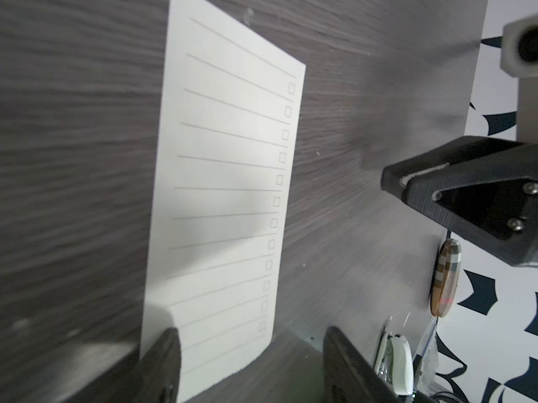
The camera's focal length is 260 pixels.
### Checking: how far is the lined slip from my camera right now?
9.6 centimeters

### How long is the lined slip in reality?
14.0 centimeters

